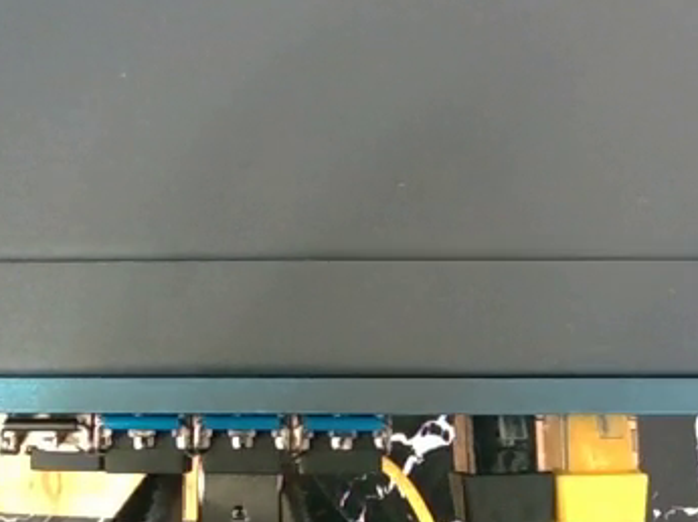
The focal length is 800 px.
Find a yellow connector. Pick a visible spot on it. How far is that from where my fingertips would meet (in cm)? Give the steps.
Where the fingertips would meet: at (229, 476), depth: about 14.9 cm
Yellow connector: at (587, 450), depth: about 11.6 cm
Ahead = object depth - fingertip depth = 11.6 - 14.9 = -3.3 cm
Right of the fingertips: about 5.3 cm
Down from the fingertips: about -0.8 cm
Total distance = sqrt(ahead^2 + right^2 + down^2) = sqrt((-3.3)^2 + 5.3^2 + (-0.8)^2) = 6.3 cm
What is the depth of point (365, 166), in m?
0.11
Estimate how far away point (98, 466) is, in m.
0.13
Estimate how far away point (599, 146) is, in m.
0.11
